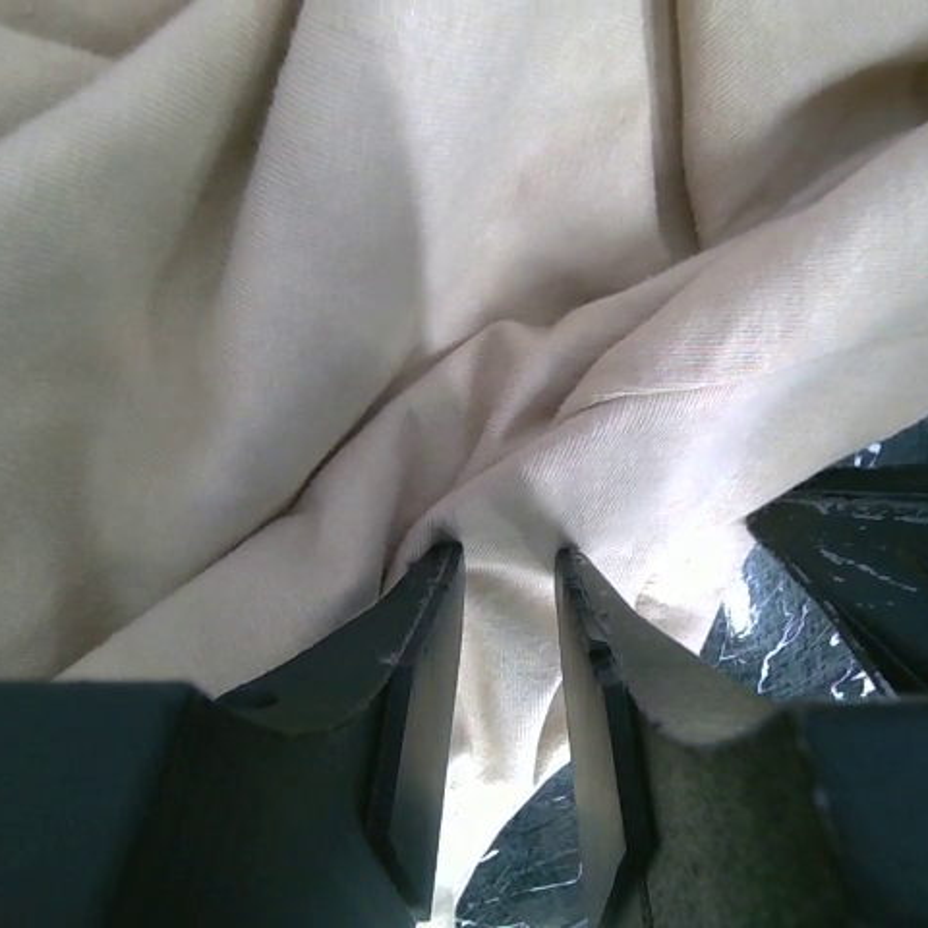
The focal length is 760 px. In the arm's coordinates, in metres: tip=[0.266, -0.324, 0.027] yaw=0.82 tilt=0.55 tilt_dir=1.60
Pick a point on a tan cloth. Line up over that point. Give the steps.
Tan cloth: at (285, 294)
Where the gripper would land: (507, 568)
Offset right in the picture ≈ -0.035 m
Offset up in the picture ≈ 0.059 m
Picture right, in the arm's axes = (cos(yaw), sin(yaw)) = (cos(0.82), sin(0.82)) = (0.682, 0.731)
Picture up, in the arm's axes = (-sin(yaw), cos(yaw)) = (-0.731, 0.682)
Move = offset right × picture right + offset up × picture up = -0.035 × (0.682, 0.731) + 0.059 × (-0.731, 0.682) = (-0.067, 0.015) m
Target = tip + move = (0.266, -0.324) + (-0.067, 0.015) = (0.199, -0.309) m
Distance to move = √((-0.067)² + 0.015²) = 0.069 m
Lined up before moving (within 0.02 m)? 0.069 ≥ 0.02, so no
